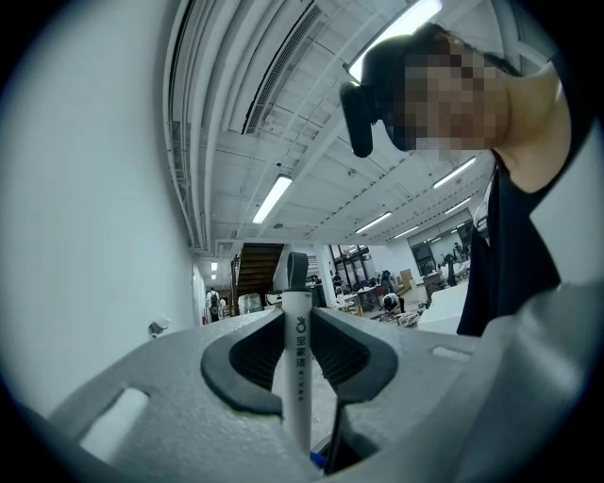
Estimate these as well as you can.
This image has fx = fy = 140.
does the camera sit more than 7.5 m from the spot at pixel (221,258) No.
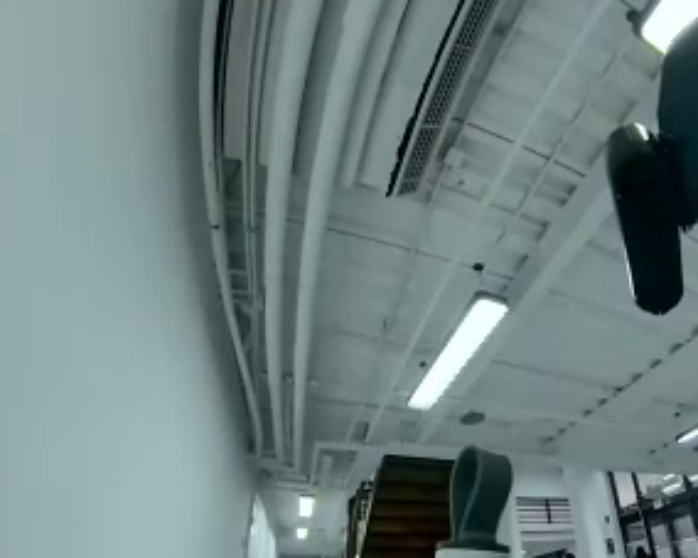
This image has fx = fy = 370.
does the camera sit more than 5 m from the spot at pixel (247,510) No.
